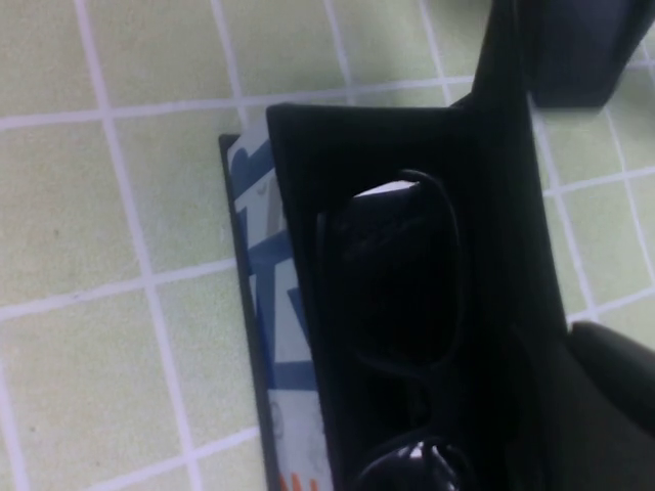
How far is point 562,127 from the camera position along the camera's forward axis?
0.832 feet

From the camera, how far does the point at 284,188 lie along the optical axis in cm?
15.7

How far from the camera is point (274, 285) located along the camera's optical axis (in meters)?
0.17

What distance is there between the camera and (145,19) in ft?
0.63

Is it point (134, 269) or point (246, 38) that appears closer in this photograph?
point (134, 269)

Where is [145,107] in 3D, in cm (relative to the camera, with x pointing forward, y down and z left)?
(18.7, -4.5, 5.4)

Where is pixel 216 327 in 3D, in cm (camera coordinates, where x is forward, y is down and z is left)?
(18.2, 2.0, 3.2)

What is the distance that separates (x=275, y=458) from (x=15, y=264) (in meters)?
0.09

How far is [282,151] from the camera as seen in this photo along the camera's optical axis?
0.521ft

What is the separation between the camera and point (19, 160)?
17.0 cm

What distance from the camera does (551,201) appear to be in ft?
0.80

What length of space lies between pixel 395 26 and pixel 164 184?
0.352ft

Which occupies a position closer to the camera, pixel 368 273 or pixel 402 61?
pixel 368 273

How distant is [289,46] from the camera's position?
0.693 feet

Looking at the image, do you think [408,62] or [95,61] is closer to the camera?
[95,61]

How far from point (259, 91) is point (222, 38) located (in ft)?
0.07

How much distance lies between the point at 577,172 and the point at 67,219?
192 mm

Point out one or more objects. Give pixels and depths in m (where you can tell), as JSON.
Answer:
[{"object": "black glasses", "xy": [394, 266]}, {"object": "case", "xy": [260, 307], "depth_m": 0.180}]
